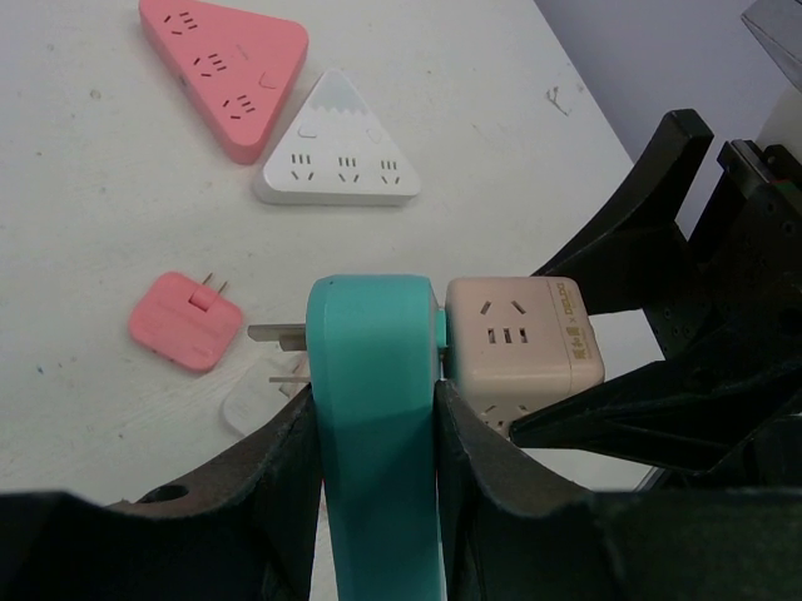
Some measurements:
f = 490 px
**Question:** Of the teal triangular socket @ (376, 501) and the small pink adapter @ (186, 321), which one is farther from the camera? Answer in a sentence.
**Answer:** Given the small pink adapter @ (186, 321) and the teal triangular socket @ (376, 501), the farther one from the lens is the small pink adapter.

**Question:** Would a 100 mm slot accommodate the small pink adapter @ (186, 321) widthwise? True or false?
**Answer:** True

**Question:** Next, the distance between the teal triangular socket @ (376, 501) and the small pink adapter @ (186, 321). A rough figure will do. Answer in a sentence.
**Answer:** The distance of the teal triangular socket @ (376, 501) from the small pink adapter @ (186, 321) is about 0.26 m.

